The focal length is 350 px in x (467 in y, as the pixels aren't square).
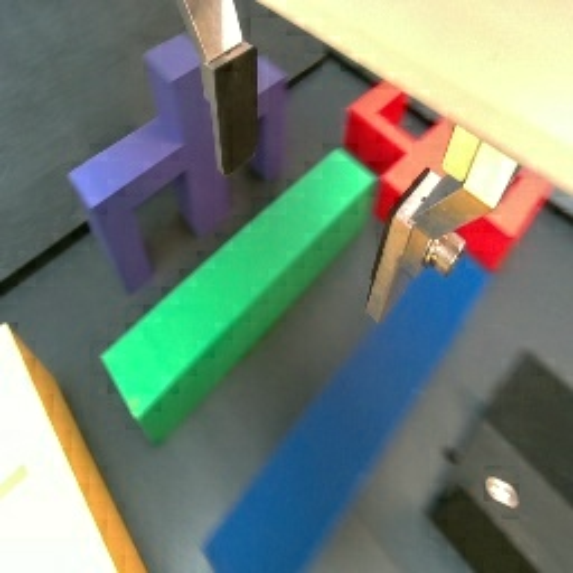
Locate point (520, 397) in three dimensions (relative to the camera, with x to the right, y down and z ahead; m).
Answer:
(0.138, 0.047, 0.199)

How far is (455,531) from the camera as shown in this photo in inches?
6.95

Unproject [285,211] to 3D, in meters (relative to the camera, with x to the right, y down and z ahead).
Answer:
(0.004, -0.040, 0.242)

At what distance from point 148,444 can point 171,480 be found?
0.86 inches

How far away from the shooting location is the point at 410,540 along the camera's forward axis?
0.187m

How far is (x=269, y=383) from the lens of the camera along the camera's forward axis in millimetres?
225

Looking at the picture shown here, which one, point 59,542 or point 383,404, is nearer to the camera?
point 59,542

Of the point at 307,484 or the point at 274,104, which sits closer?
the point at 307,484

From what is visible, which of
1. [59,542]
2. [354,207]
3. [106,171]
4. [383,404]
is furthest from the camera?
[354,207]

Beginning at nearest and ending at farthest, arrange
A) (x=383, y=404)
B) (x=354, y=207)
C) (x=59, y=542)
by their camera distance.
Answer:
(x=59, y=542)
(x=383, y=404)
(x=354, y=207)

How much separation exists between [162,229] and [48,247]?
0.288ft

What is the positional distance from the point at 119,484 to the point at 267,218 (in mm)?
150

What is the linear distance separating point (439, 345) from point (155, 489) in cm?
17.1

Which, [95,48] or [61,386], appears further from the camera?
[95,48]

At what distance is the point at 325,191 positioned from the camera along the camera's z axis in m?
0.252

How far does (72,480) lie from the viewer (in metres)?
0.146

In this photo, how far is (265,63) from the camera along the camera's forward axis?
0.270 metres

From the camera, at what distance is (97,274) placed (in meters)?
0.260

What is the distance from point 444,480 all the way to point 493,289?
0.122 m

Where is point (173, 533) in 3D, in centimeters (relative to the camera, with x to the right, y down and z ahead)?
(-5.7, 9.8, 18.6)

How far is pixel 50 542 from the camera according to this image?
0.449 ft

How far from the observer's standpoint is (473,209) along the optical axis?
8.6cm

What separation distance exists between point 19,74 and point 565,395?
1.231ft
